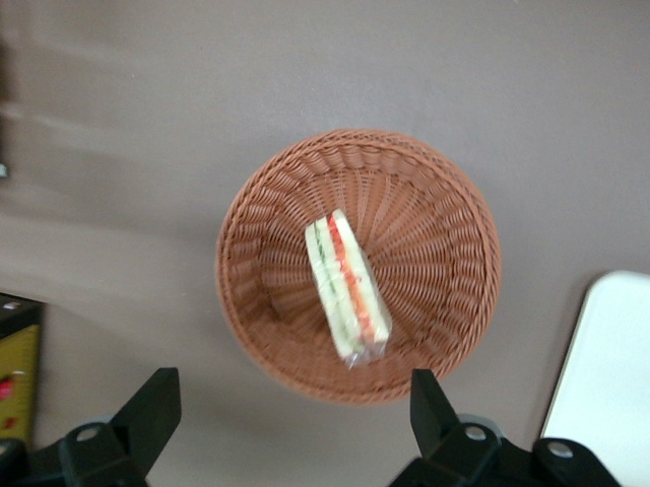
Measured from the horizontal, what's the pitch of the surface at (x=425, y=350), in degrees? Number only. 59
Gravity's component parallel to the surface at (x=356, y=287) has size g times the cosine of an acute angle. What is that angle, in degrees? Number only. 49
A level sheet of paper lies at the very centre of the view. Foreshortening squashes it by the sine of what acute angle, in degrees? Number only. 80
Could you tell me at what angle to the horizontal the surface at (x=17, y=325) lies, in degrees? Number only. 88
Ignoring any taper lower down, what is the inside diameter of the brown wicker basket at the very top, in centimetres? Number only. 27
